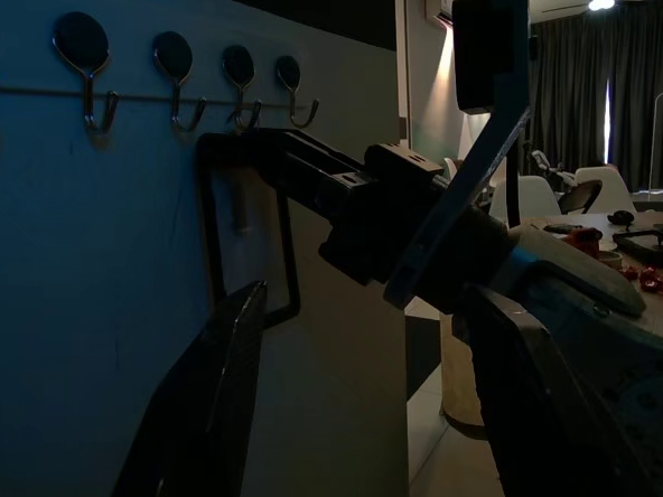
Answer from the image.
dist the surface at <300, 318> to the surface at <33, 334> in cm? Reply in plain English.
The 3D distance between the surface at <300, 318> and the surface at <33, 334> comes to 16.0 centimetres.
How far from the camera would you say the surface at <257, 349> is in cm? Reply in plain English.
From the viewpoint of this photo, the surface at <257, 349> is 9.9 centimetres away.
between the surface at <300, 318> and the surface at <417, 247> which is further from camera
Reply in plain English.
Out of the surface at <300, 318> and the surface at <417, 247>, the one further from the camera is the surface at <300, 318>.
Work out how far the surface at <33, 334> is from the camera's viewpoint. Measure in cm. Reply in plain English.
The range from the camera to the surface at <33, 334> is 16.1 centimetres.
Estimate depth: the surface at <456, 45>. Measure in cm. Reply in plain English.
In this image, the depth of the surface at <456, 45> is roughly 17.4 centimetres.
